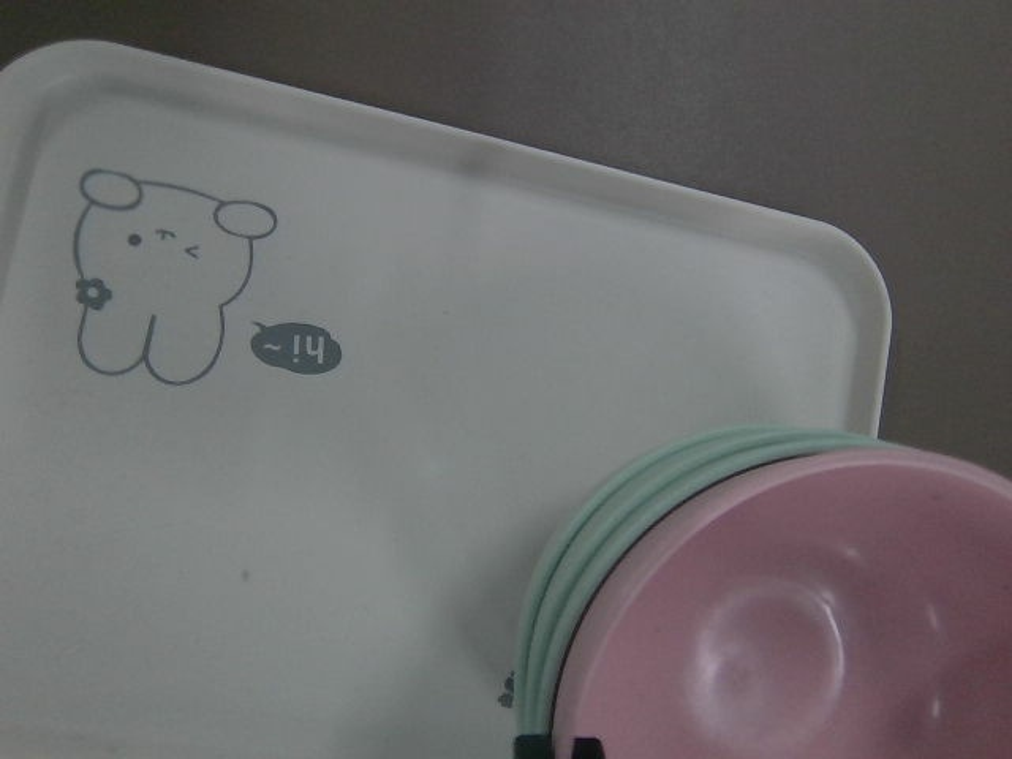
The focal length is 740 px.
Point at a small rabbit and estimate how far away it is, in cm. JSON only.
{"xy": [160, 299], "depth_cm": 23.0}
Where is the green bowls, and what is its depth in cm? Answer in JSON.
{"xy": [579, 554], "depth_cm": 20.6}
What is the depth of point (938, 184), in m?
0.289
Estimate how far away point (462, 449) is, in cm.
24.5
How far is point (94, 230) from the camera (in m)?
0.228
